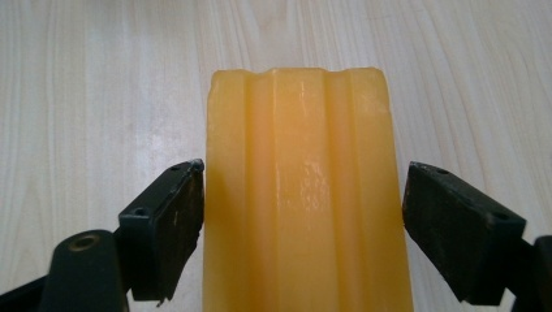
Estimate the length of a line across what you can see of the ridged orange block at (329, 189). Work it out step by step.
Actual size ≈ 6.0 cm
Opposite edges: (205, 189), (399, 189)
Size in pixels = 399 - 205 = 194 px
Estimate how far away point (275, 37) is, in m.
0.213
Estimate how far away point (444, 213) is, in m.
0.077
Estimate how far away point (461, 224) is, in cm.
7.0
